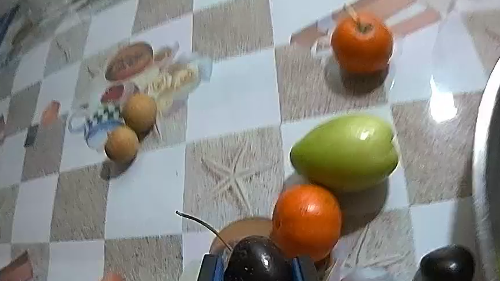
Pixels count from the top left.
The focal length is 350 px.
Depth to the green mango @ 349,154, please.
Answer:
16.0cm
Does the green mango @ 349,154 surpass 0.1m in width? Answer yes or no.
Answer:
No
